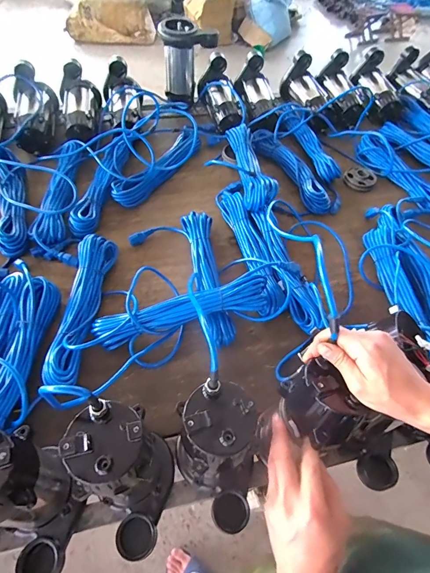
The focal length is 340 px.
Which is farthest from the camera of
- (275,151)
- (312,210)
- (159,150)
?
(159,150)

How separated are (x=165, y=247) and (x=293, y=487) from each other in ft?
1.996

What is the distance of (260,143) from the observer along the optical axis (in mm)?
1046

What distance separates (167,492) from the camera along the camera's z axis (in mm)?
531

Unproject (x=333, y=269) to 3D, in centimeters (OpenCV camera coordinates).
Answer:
(28.4, -4.0, 82.2)

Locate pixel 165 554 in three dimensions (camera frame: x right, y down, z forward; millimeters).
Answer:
(-164, 897, 1148)

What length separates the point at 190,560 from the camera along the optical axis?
109.7 cm

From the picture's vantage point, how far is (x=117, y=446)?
382 mm

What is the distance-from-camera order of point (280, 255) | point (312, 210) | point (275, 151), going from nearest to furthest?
point (280, 255)
point (312, 210)
point (275, 151)

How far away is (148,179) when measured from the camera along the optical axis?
91.1 cm

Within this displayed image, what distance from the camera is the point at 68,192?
0.861 m

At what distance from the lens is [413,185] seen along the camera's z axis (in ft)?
3.276

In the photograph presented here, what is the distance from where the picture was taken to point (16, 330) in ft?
2.108

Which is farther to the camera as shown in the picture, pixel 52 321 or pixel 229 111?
pixel 229 111

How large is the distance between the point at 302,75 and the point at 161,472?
128.8 centimetres

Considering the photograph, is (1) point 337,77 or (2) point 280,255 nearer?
(2) point 280,255

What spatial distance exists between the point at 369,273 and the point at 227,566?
1067mm

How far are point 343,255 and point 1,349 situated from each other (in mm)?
756

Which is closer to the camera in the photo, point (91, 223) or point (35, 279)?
point (35, 279)

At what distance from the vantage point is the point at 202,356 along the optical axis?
2.235ft

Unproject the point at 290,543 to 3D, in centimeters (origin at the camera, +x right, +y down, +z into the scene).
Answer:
(7.6, 25.8, 34.5)

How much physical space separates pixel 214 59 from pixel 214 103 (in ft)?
0.524

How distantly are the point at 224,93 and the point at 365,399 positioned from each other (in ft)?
3.475
